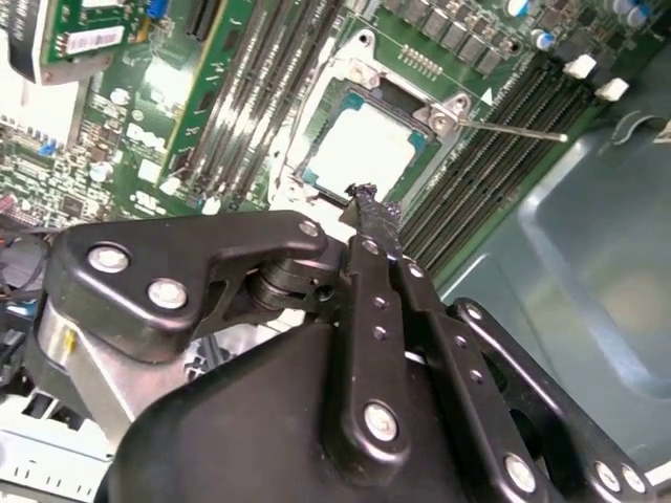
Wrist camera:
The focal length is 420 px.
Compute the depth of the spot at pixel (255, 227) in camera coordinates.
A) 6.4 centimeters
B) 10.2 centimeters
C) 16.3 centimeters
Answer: B
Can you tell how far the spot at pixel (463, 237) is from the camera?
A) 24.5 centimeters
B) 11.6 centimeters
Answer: A
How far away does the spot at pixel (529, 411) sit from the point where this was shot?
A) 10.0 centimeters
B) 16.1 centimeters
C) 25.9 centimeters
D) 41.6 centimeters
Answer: A
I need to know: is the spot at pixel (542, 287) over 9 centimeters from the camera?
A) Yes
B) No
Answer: A
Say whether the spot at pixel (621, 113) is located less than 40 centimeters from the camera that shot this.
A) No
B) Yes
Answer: B
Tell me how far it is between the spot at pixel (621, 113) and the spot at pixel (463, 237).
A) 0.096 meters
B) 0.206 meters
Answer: A
